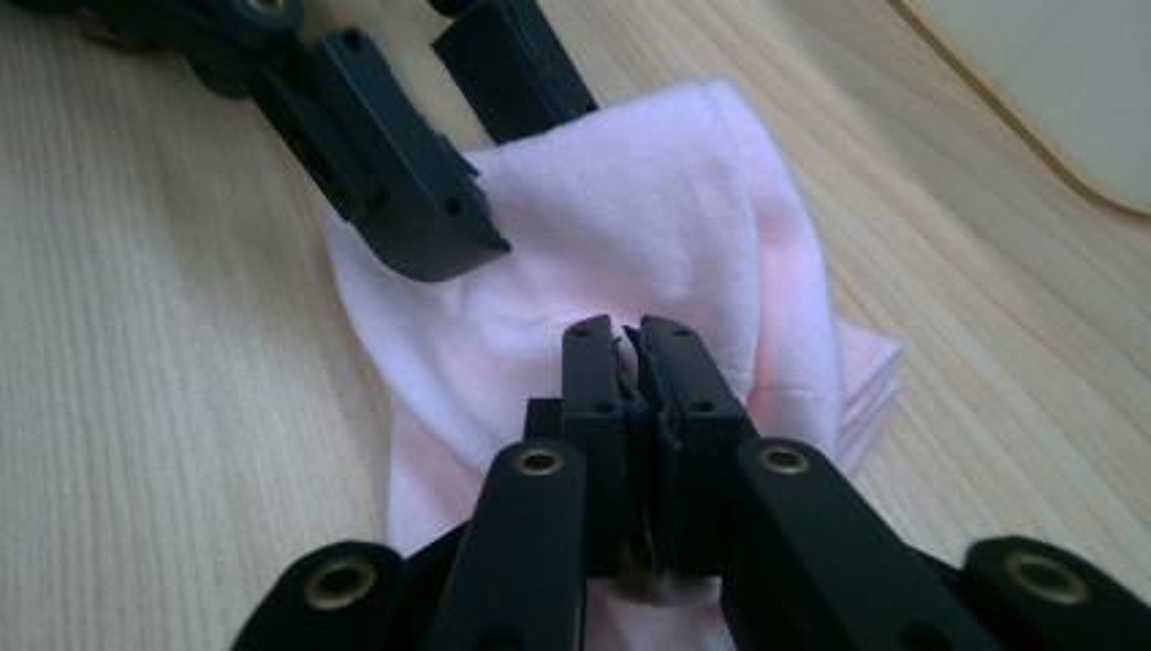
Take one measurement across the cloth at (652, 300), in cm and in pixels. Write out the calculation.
Real size ≈ 7.5 cm
Endpoints: (373, 357), (820, 266)
Apparent size = √((820 − 373)² + (357 − 266)²) = 456 px
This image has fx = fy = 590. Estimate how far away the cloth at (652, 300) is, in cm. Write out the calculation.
Depth = focal length × real size / apparent size = 590 × 7.5 / 456 = 9.7 cm
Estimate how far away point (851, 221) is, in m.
0.147
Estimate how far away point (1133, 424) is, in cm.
12.7
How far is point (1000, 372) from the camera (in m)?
0.130
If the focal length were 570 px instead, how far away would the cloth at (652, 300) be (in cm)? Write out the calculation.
Depth = focal length × real size / apparent size = 570 × 7.5 / 456 = 9.4 cm
